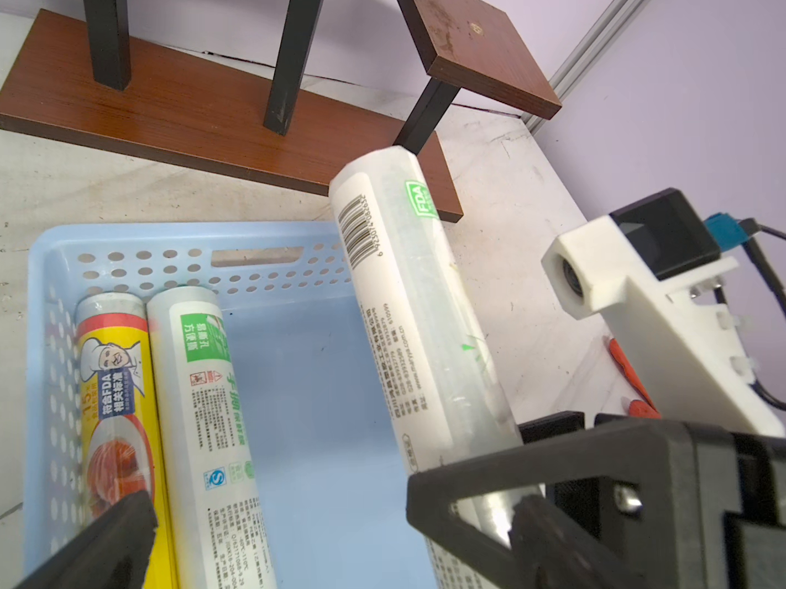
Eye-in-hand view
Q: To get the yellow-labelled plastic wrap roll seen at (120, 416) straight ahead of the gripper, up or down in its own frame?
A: Down
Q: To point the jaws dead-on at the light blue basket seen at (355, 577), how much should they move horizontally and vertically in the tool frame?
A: 0.011 meters to the right, 0.176 meters down
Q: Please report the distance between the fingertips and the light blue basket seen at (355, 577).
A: Roughly 0.195 meters
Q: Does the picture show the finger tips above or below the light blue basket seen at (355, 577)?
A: Above
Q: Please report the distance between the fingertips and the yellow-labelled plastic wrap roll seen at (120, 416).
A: Roughly 0.169 meters
